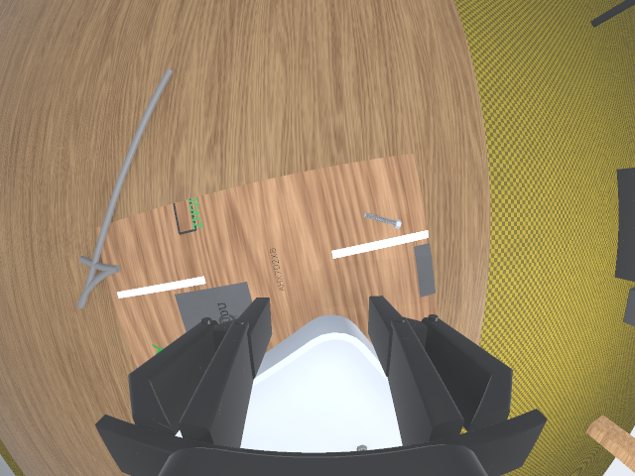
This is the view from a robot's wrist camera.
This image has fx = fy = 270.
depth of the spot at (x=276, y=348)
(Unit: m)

0.207 m

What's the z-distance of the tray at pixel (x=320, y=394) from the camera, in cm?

21.6 cm

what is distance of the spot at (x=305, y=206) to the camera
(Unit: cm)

20.6 cm

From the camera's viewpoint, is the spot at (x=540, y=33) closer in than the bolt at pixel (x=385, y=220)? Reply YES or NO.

NO

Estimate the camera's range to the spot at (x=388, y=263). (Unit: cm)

21.2 cm

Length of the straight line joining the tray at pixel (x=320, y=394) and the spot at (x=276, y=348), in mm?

62 mm

